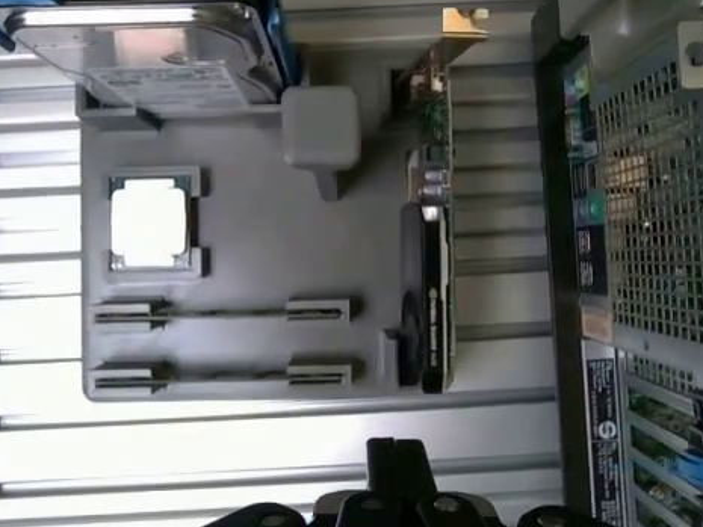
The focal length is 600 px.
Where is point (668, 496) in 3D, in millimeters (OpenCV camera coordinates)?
(154, 113, 294)

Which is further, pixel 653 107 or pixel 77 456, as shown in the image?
pixel 77 456

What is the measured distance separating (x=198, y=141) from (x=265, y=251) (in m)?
0.08

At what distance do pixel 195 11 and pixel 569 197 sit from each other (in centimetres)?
23.3

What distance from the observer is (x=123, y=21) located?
0.21 meters

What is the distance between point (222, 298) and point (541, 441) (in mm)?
209

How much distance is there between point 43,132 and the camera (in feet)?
1.18

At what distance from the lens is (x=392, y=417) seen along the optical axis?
0.36 m

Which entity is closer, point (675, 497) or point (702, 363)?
point (702, 363)

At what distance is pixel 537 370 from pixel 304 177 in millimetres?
182

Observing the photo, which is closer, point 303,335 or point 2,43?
point 2,43

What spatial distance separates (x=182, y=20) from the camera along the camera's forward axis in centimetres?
20.9

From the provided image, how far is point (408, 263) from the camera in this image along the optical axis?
1.006 ft

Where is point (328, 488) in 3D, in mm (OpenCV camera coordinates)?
(-14, 135, 363)

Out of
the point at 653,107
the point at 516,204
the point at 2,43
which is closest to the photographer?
the point at 2,43

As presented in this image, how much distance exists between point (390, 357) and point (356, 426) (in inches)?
2.42

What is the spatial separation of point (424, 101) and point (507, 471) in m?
0.23

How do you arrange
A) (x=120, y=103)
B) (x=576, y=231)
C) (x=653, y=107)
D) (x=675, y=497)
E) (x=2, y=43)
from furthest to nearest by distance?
(x=576, y=231) > (x=120, y=103) > (x=675, y=497) > (x=653, y=107) > (x=2, y=43)

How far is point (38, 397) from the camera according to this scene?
36.1 centimetres

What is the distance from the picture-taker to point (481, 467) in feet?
1.19

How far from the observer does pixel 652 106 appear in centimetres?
24.9

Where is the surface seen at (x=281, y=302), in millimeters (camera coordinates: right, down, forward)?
(-41, 23, 352)

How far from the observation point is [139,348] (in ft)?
1.15
